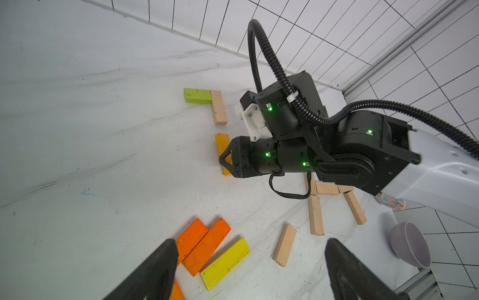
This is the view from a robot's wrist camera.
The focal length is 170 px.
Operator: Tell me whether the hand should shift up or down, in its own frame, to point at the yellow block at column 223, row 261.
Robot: Down.
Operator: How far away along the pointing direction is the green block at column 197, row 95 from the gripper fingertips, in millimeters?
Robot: Roughly 344 millimeters.
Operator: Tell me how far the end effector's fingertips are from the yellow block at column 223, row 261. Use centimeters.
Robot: Roughly 23.6 centimeters.
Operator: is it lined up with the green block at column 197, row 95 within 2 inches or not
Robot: No.
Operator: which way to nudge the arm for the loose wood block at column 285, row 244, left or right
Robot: Right.
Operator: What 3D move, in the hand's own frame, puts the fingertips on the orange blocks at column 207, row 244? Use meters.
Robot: 0.069 meters left, 0.176 meters down, 0.127 meters forward.
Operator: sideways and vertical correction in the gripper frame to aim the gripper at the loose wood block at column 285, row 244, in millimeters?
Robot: 77 millimeters right, 233 millimeters down.
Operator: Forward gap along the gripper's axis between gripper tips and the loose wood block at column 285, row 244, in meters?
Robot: Roughly 0.169 meters.
